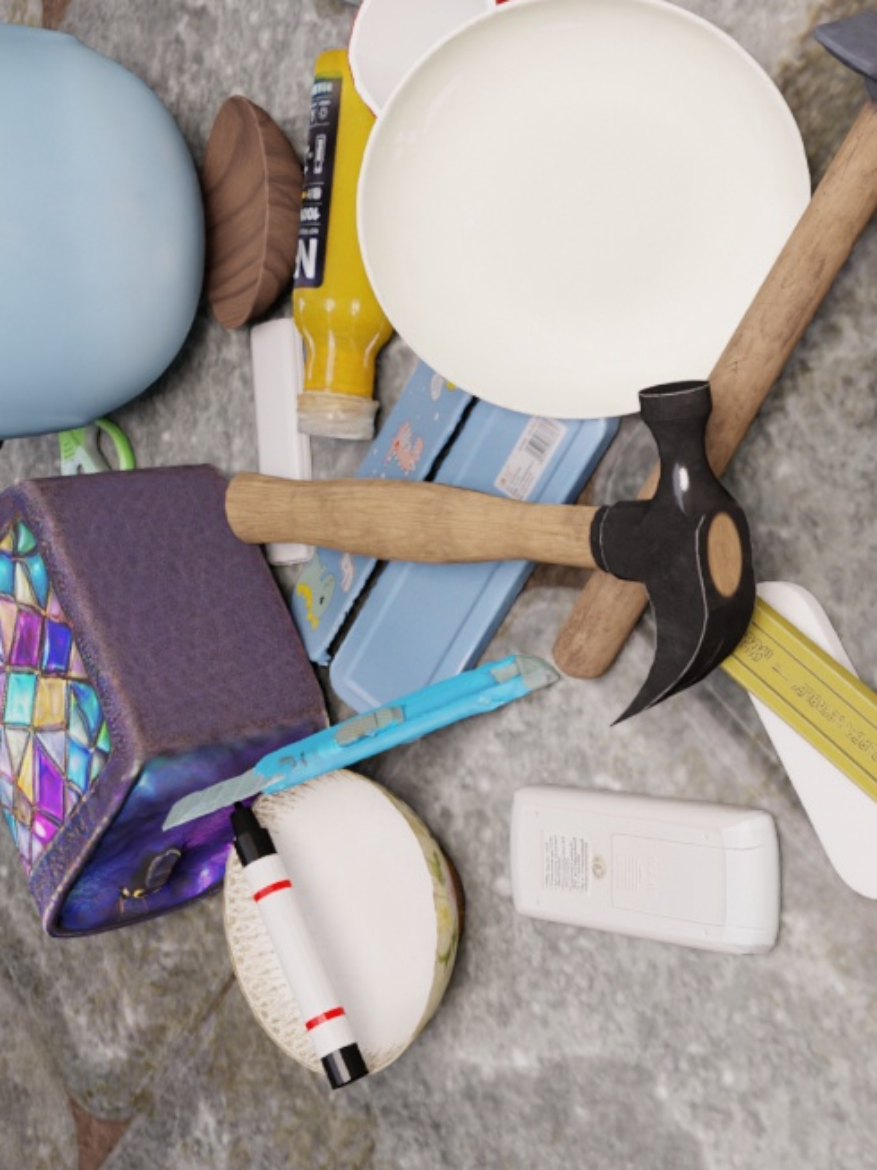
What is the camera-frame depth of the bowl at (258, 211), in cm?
85.6
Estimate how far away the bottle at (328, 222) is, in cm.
81.3
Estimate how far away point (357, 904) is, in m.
0.76
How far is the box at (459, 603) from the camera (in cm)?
78.8
